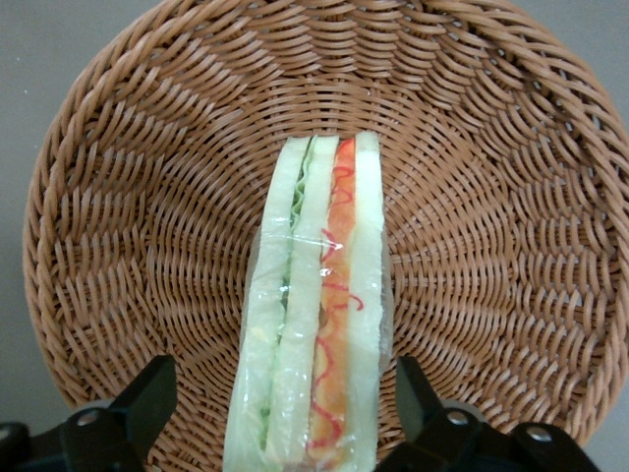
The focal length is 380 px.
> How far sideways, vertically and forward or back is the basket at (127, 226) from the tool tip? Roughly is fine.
left by 4 inches, up by 2 inches, forward by 2 inches
